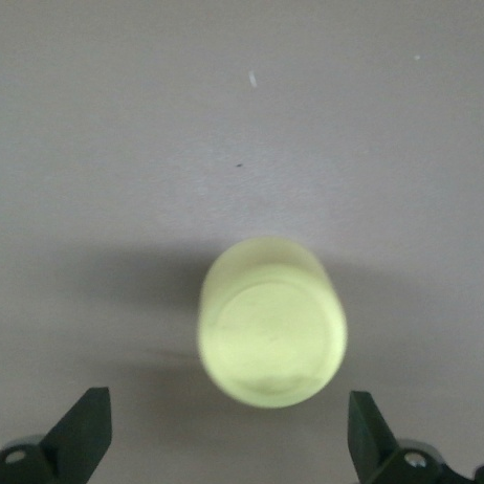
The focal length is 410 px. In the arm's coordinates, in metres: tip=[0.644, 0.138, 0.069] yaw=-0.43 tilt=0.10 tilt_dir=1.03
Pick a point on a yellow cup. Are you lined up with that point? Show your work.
Yellow cup: pixel (272, 320)
Going straight down, the gripper lands at: (233, 400)
Error right in the image ≈ 0.016 m
Error up in the image ≈ 0.035 m
Image right, in the arm's axes = (cos(yaw), sin(yaw)) = (cos(-0.43), sin(-0.43)) = (0.909, -0.417)
Image up, in the arm's axes = (-sin(yaw), cos(yaw)) = (0.417, 0.909)
Move = error right · image right + error up · image up = 0.016 · (0.909, -0.417) + 0.035 · (0.417, 0.909) = (0.029, 0.025) m
New position = tip + move = (0.644, 0.138) + (0.029, 0.025) = (0.673, 0.163) m
Distance to move = √(0.029² + 0.025²) = 0.038 m
Lined up (within 0.02 m)? 0.038 ≥ 0.02, so no
